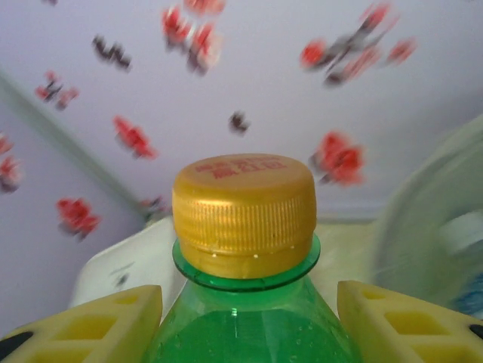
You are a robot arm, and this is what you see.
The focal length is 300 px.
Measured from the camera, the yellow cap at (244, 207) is 6.3 cm away.
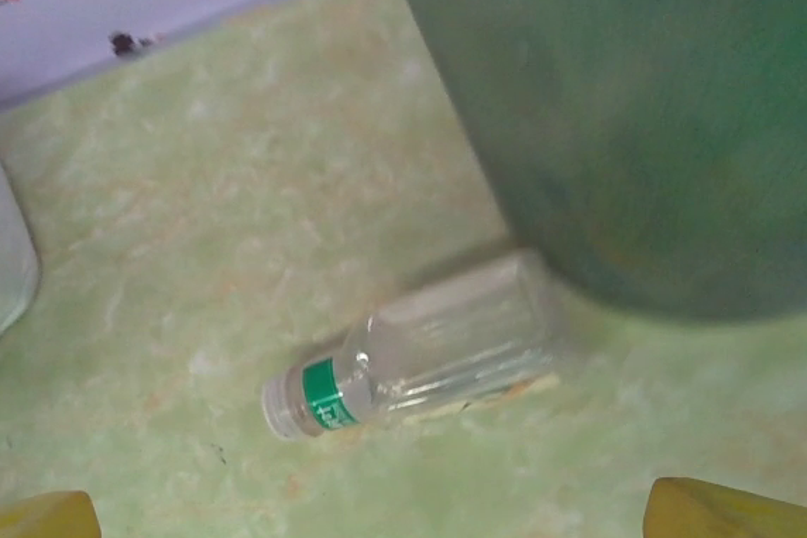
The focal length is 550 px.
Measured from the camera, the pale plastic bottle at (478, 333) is 24.3 cm away.
